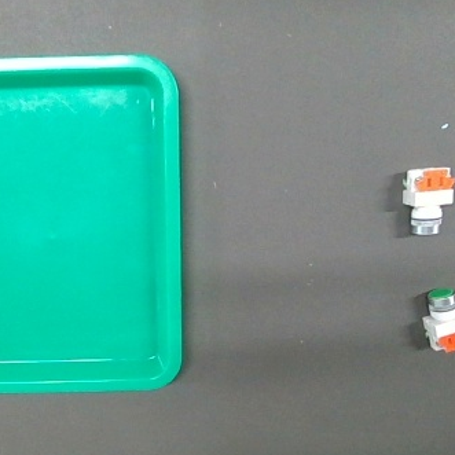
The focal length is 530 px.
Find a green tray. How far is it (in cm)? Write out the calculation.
Location: (39, 224)
Opposite edges: (34, 57), (46, 391)
Size in the image = √((46 − 34)² + (391 − 57)²) = 334 px
Real size ≈ 33.3 cm
Distance = focal length × real size / size in the image = 530 × 33.3 / 334 = 52.8 cm
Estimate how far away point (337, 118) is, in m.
0.516
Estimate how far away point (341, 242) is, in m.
0.553
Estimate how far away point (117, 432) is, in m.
0.621
